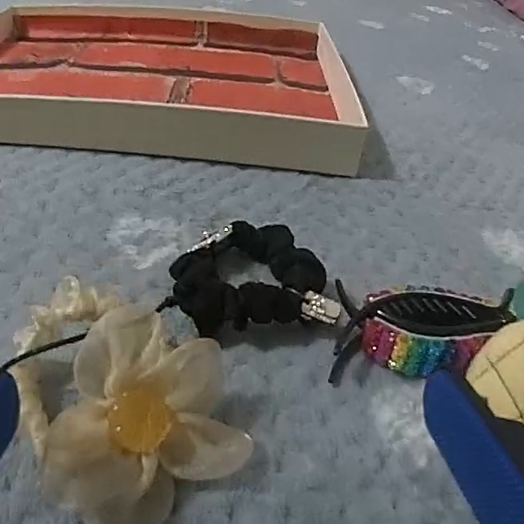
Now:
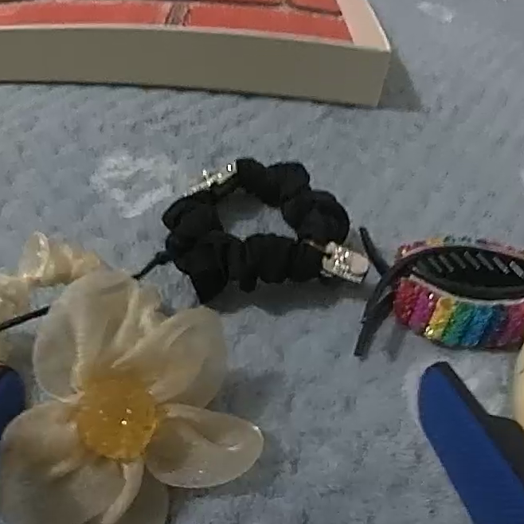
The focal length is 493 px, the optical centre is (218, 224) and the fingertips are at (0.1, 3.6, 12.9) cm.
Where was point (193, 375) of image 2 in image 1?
[198, 391]
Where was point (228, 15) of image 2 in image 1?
[226, 91]
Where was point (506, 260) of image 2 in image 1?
[459, 304]
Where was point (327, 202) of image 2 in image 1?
[308, 258]
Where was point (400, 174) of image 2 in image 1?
[372, 235]
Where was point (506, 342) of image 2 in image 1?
[456, 368]
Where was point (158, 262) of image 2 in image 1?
[166, 305]
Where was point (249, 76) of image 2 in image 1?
[244, 149]
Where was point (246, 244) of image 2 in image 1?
[239, 290]
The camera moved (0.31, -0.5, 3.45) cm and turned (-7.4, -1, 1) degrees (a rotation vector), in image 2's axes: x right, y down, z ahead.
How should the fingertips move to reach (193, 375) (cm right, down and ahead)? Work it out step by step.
Same point in image 1: (198, 391)
Lens distortion: small
Without the rotation = (198, 391) rotated by (7.4, 1, -1) degrees = (209, 323)
Disparity in y = 323 - 375 = -52 px
Pixels from centre = 323 - 224 = 99 px
Depth = (focal length · move down - pixels from centre · move ahead) / disparity = (493 · (-0.5) - 99 · 3.45) / (-52) = (-246.5 - 341.55) / (-52) = -588.05 / (-52) = 11.3 cm
Right of the camera = (x - centre x) · depth / focal length = (193 - 218) · 11.3 / 493 = -0.6 cm
Down from the camera = (y - centre y) · depth / focal length = (375 - 224) · 11.3 / 493 = 3.5 cm
From the fingertips = (right, down, depth) - fingertips = (-0.6, 3.5, 11.3) - (0.1, 3.6, 12.9) = (-0.7, -0.1, -1.6) cm
Would the fingertips close on that exact spot? yes
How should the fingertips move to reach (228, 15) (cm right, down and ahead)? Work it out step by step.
Same point in image 1: (226, 91)
Lens distortion: too large to triangulate
Depth ≈ 32.1 cm
Right of the camera ≈ 0.7 cm
Down from the camera ≈ -14.6 cm
From the fingertips = (right, down, depth) - fingertips = (0.7, -14.6, 32.1) - (0.1, 3.6, 12.9) = (0.6, -18.2, 19.2) cm
Would the fingertips close on that exact spot? no
